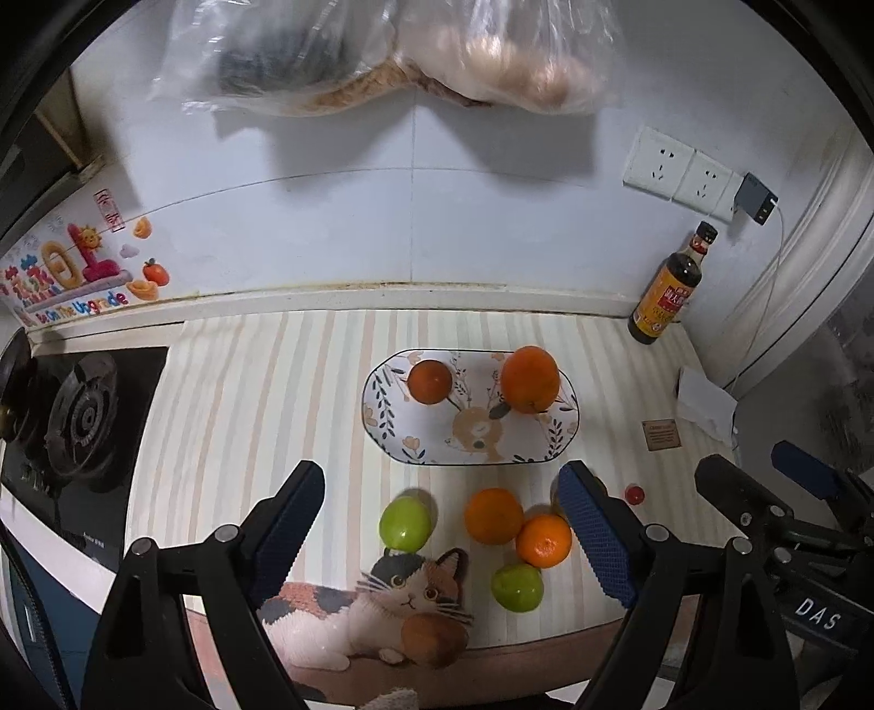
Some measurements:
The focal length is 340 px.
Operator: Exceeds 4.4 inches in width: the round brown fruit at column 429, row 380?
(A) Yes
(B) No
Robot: (B)
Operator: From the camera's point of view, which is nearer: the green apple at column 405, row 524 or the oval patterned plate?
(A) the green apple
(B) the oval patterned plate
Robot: (A)
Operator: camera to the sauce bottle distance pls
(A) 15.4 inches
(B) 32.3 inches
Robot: (A)
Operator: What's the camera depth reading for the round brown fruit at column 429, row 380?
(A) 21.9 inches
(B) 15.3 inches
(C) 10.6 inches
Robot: (B)
